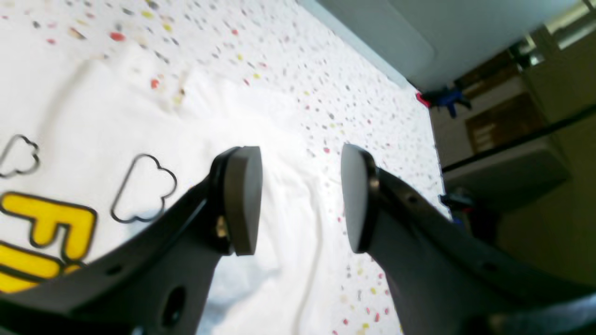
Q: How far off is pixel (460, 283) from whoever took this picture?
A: 53 millimeters
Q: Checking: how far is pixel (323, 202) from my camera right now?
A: 380 millimeters
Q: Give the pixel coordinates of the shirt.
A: (260, 121)
